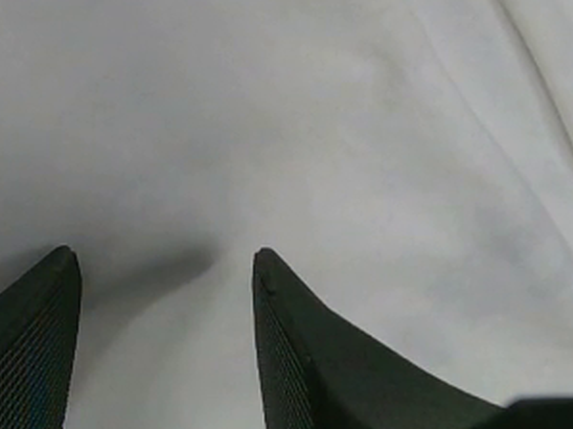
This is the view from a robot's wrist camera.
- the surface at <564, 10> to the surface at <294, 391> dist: 13.9 cm
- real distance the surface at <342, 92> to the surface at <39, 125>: 6.5 cm
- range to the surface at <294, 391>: 8.7 cm
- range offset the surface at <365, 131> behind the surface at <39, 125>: 3.8 cm
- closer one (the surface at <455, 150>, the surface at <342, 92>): the surface at <342, 92>
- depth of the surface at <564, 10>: 18.8 cm
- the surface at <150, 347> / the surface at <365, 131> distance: 6.8 cm
